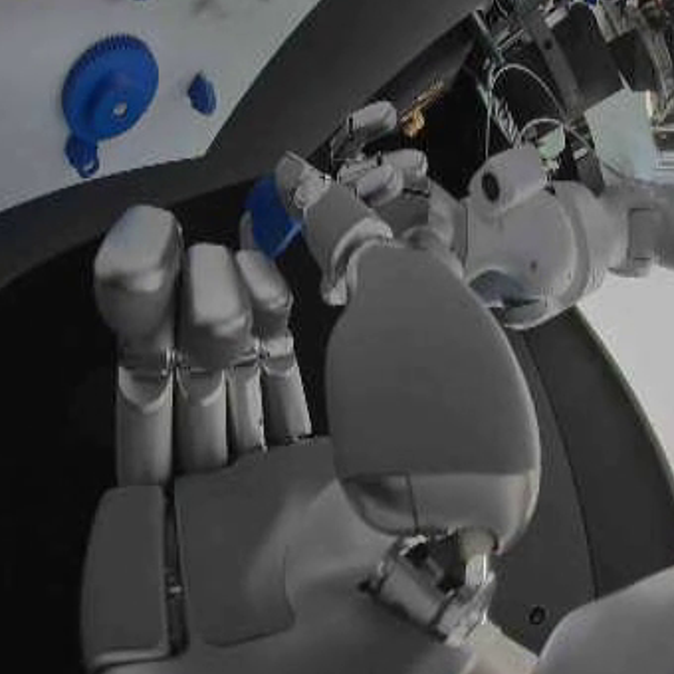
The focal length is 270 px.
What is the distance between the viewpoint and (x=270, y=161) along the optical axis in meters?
0.45

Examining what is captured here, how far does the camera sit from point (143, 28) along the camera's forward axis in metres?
0.08

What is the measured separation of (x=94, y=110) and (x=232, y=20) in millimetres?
106

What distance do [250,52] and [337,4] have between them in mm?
100

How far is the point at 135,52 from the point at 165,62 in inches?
1.52

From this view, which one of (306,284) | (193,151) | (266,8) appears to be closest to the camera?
(266,8)

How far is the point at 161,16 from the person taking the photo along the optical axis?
0.263 ft

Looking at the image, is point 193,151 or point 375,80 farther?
point 375,80

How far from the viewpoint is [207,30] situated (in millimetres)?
112

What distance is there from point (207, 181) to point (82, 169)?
249 mm

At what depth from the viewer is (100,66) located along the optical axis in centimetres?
6.9

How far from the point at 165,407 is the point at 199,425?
0.042 ft

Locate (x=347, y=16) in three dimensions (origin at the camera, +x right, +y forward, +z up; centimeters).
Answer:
(2.0, 19.9, 26.8)

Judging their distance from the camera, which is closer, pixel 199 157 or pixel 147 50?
pixel 147 50

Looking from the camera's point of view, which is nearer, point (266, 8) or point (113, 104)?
point (113, 104)

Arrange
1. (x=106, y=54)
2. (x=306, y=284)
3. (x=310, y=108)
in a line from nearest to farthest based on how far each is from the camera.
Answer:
(x=106, y=54) < (x=310, y=108) < (x=306, y=284)

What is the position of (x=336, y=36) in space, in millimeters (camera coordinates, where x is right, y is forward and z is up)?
(6, 221, 267)

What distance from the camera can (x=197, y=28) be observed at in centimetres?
10.5

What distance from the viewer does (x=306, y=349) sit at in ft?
3.29

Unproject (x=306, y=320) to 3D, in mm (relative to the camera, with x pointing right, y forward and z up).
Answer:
(-120, 1045, 53)

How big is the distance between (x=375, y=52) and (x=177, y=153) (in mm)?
327

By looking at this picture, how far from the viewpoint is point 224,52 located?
0.14 metres

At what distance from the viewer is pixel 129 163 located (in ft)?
0.53
